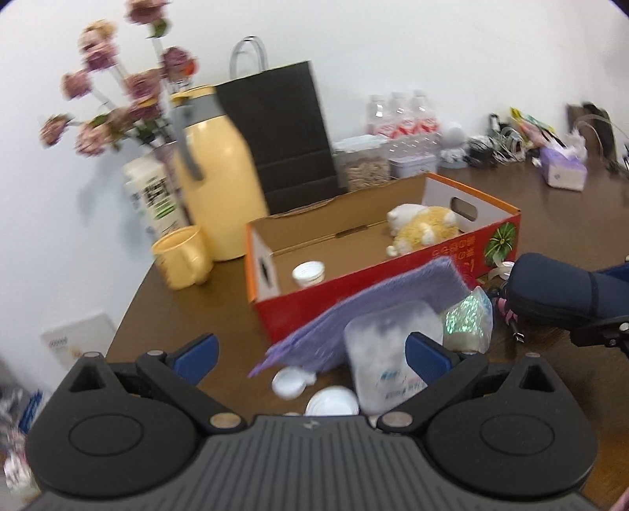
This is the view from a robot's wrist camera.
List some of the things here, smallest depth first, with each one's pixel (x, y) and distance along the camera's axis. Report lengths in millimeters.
1. clear plastic container: [383, 379], 175 mm
2. purple cloth: [318, 346], 206 mm
3. white round lid: [337, 400], 215 mm
4. white round lid: [289, 382], 249 mm
5. yellow plush toy: [435, 225], 351 mm
6. dried pink flower: [91, 141], 386 mm
7. dried pink flower: [145, 86], 389 mm
8. white round lid: [306, 273], 390 mm
9. dried pink flower: [178, 64], 401 mm
10. dried pink flower: [136, 112], 414 mm
11. yellow mug: [184, 259], 448 mm
12. red cardboard box: [349, 233], 497 mm
13. clear plastic container: [361, 161], 611 mm
14. clear plastic bottle: [376, 107], 659 mm

